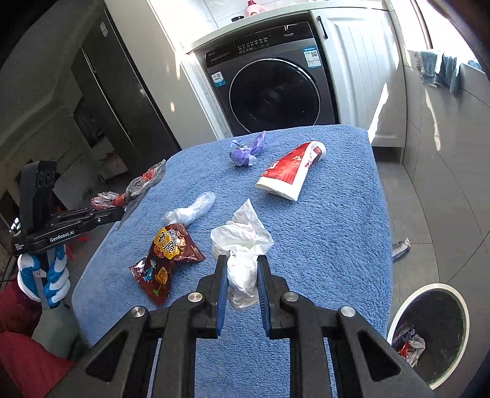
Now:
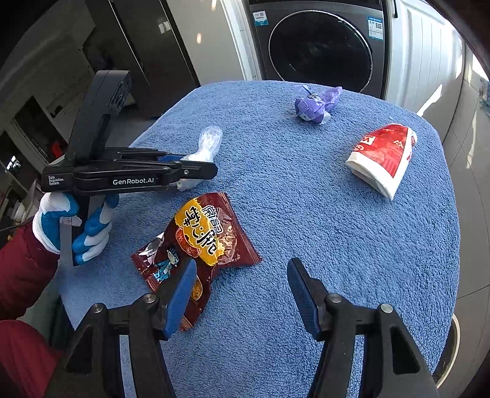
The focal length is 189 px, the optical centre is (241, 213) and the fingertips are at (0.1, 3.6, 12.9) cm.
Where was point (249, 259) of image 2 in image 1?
[196, 257]
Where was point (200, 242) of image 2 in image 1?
[165, 248]
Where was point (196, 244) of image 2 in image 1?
[163, 250]
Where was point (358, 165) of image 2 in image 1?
[262, 185]
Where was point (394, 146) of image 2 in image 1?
[292, 161]
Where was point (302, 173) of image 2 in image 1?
[233, 203]
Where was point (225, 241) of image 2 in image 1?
[180, 247]
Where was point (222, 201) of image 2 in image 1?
[179, 227]
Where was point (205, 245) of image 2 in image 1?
[167, 249]
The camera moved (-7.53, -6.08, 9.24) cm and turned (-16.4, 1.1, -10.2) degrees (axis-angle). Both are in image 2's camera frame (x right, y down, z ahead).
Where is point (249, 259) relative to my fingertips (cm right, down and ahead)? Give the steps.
Match in image 1: (196, 257)
Lens distortion: small
Without the rotation = (196, 257) rotated by (16.4, -1.1, 10.2) degrees = (191, 194)
Shift in y = 194 - 259 = -65 px
Pixels from centre = 194 - 213 = -19 px
Depth = (focal length * move down - pixels from centre * move ahead) / shift = (189 * (-6.08) - (-19) * 9.24) / (-65) = (-1149.12 - (-175.56)) / (-65) = -973.56 / (-65) = 15.0 cm
Right of the camera ≈ 0.7 cm
Down from the camera ≈ 3.8 cm
From the fingertips = (right, down, depth) - fingertips = (0.7, 3.8, 15.0) - (0.1, 3.6, 12.9) = (0.6, 0.2, 2.1) cm
Would the fingertips close on that exact spot? no
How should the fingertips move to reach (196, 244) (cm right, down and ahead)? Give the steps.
Match in image 1: (163, 250)
Lens distortion: small
Without the rotation = (163, 250) rotated by (16.4, -1.1, 10.2) degrees = (159, 181)
Shift in y = 181 - 244 = -63 px
Pixels from centre = 181 - 213 = -32 px
Depth = (focal length * move down - pixels from centre * move ahead) / shift = (189 * (-6.08) - (-32) * 9.24) / (-63) = (-1149.12 - (-295.68)) / (-63) = -853.44 / (-63) = 13.5 cm
Right of the camera = (x - centre x) * depth / focal length = (196 - 241) * 13.5 / 189 = -3.2 cm
Down from the camera = (y - centre y) * depth / focal length = (244 - 213) * 13.5 / 189 = 2.2 cm
From the fingertips = (right, down, depth) - fingertips = (-3.2, 2.2, 13.5) - (0.1, 3.6, 12.9) = (-3.3, -1.4, 0.6) cm
Would the fingertips close on that exact spot? maybe
